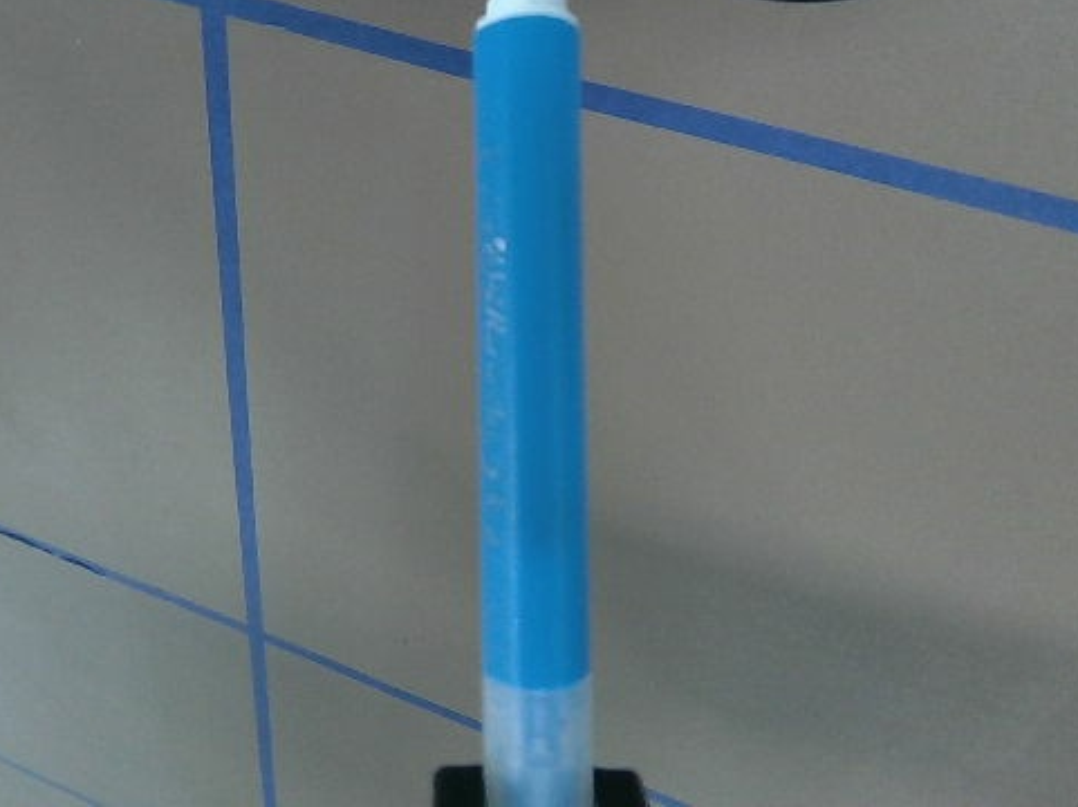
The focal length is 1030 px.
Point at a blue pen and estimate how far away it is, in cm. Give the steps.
Position in the image: (527, 39)
Opposite edges: (481, 396), (582, 395)
Span in pixels = sqrt((582 - 481)**2 + (396 - 395)**2) = 101 px
True span ~ 1.4 cm
Depth = focal length * true span / span in pixels = 1030 * 1.4 / 101 = 14.3 cm
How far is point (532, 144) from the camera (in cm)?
13.6
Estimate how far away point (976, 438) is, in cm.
35.7
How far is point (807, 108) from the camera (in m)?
0.31
